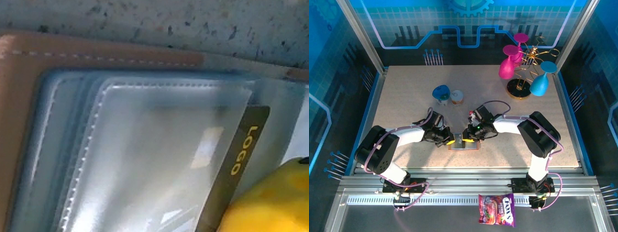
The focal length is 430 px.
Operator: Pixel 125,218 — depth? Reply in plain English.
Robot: The depth of pixel 125,218 is 0.093 m.
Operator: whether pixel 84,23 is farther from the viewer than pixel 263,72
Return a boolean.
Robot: false
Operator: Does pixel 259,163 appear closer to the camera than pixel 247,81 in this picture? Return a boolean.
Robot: false
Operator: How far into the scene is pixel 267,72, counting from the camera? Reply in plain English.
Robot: The depth of pixel 267,72 is 0.125 m.
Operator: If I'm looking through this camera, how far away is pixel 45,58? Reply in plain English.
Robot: The camera sees pixel 45,58 at a depth of 0.065 m.
